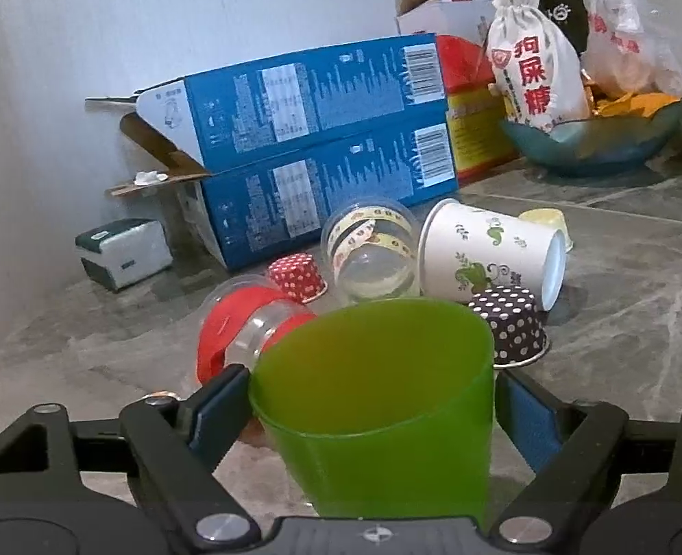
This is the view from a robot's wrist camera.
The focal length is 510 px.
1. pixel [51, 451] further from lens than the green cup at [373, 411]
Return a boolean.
False
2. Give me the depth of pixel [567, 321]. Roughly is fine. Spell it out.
Two hundred eighty-six millimetres
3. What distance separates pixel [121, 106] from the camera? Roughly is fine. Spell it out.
Six hundred fifty-five millimetres
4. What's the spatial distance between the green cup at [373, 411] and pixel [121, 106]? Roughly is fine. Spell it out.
Six hundred forty-nine millimetres
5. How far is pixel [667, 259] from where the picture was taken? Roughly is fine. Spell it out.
Three hundred eighteen millimetres
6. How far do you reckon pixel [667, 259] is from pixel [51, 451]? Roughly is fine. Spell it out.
Three hundred seventy-eight millimetres
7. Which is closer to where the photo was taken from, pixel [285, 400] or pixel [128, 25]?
Pixel [285, 400]
